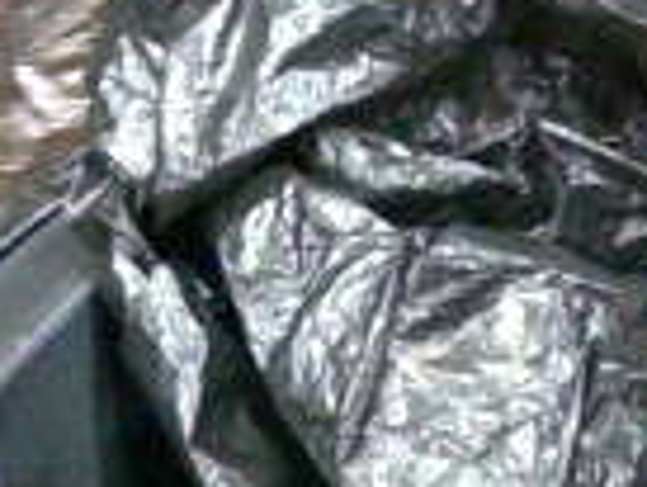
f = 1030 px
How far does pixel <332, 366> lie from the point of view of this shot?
Somewhere near 7.5 centimeters.

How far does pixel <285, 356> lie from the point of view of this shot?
Somewhere near 7.7 centimeters.

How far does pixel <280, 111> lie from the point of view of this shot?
Somewhere near 8.1 centimeters.

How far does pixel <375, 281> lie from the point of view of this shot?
Somewhere near 7.6 centimeters.

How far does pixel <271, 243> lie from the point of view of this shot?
Somewhere near 7.9 centimeters.

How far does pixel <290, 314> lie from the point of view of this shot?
Somewhere near 7.7 centimeters.

